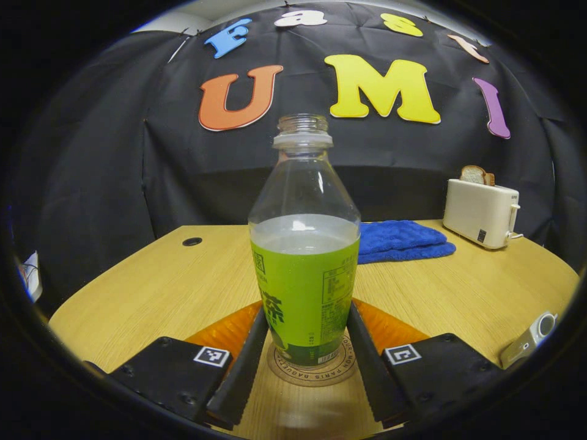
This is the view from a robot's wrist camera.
Query: Estimate depth: the green label at (306, 289). In cm, please.
Result: 8.5 cm.
Query: Could you estimate how far the round brown coaster at (314, 370) is from the camera? In cm, please.
Result: 11.1 cm.
Query: I'm checking: pixel (349, 215) further than 19 cm from the camera?
Result: No.
Query: What's the range from the camera to pixel (397, 181)? In cm, please.
Result: 47.4 cm.
